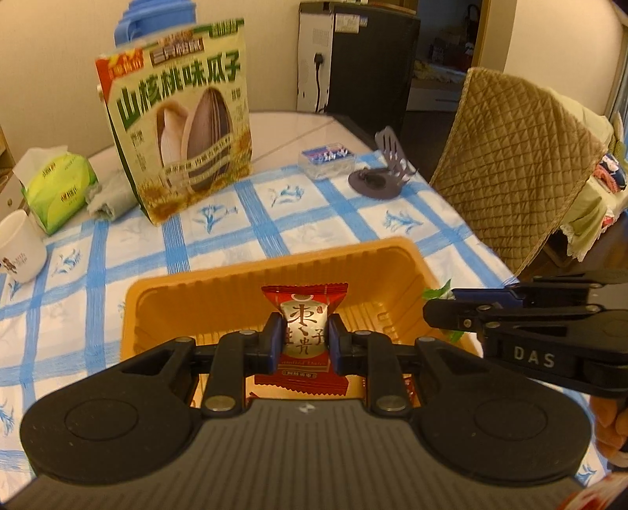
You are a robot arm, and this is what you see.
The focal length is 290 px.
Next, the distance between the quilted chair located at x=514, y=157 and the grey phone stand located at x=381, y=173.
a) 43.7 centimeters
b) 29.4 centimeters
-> a
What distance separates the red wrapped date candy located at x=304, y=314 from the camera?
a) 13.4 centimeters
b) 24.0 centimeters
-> a
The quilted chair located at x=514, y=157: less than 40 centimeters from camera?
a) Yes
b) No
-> b
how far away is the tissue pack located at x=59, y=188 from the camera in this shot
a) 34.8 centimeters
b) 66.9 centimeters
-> a
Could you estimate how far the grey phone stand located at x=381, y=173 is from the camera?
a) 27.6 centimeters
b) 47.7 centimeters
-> b
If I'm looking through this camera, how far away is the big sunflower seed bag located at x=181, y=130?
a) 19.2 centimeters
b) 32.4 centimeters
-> b
